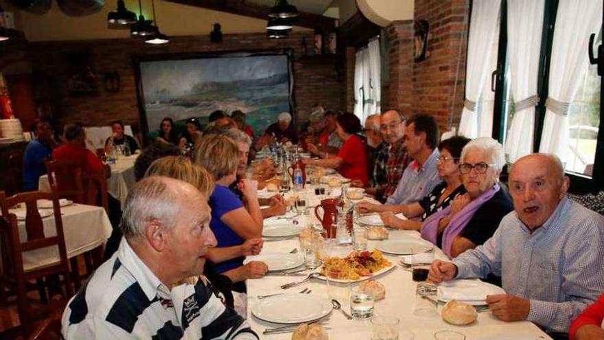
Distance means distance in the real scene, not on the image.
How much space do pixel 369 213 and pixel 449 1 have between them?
247 centimetres

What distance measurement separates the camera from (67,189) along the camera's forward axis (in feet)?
15.2

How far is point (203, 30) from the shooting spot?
9.36 metres

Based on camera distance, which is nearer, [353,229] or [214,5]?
[353,229]

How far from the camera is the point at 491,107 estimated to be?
4.11m

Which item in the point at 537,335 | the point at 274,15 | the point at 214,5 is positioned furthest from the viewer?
the point at 214,5

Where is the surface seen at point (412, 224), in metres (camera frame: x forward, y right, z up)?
(2.51, 0.63, -0.31)

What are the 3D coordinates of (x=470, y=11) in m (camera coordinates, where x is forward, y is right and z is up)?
(4.15, 1.57, 1.48)

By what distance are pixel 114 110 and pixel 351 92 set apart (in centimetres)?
497

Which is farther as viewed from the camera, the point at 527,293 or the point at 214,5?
the point at 214,5

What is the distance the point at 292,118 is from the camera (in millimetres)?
9758

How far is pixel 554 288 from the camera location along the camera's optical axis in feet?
5.58

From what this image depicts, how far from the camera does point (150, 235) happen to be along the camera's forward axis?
1.14 meters

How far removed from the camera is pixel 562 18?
294cm

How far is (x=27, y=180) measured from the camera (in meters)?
5.59

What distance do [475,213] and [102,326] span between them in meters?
1.73

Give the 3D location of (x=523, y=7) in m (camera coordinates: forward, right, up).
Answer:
(3.41, 1.70, 1.24)

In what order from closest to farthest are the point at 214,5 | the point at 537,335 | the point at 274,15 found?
the point at 537,335 < the point at 274,15 < the point at 214,5

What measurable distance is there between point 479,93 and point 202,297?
3483 millimetres

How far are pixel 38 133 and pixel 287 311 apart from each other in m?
5.91

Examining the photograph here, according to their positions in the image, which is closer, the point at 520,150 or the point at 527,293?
the point at 527,293

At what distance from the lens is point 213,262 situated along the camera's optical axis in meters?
2.17

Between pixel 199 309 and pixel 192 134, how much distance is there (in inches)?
239
